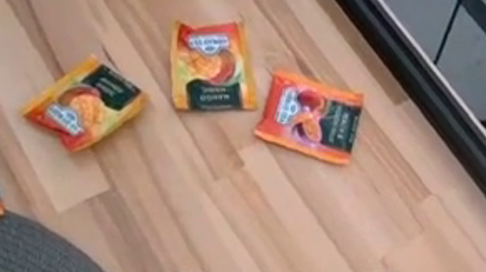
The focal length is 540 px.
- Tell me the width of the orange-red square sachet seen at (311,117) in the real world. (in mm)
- The orange-red square sachet seen at (311,117) measures 74 mm across.
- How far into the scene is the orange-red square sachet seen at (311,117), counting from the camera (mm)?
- The camera sees the orange-red square sachet seen at (311,117) at a depth of 427 mm.
